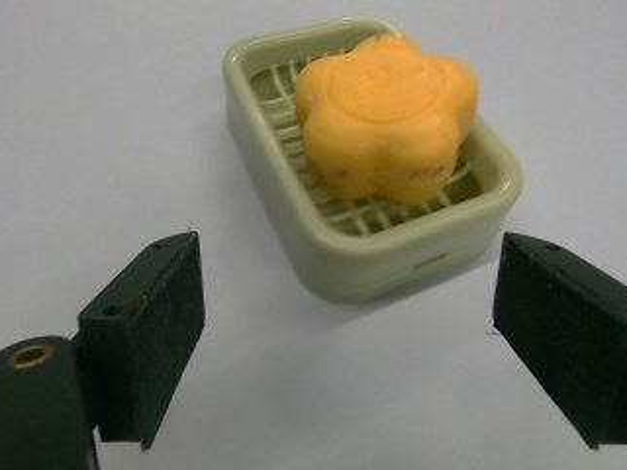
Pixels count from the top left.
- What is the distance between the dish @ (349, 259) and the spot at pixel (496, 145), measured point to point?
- approx 7.3 cm
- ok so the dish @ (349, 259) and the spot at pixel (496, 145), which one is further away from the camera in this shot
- The spot at pixel (496, 145) is further away.
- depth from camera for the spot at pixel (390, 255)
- It's about 13.9 cm away.
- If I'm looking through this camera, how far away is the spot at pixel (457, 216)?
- Roughly 14.1 cm from the viewpoint.
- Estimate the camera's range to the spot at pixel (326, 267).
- 14.2 cm or so.
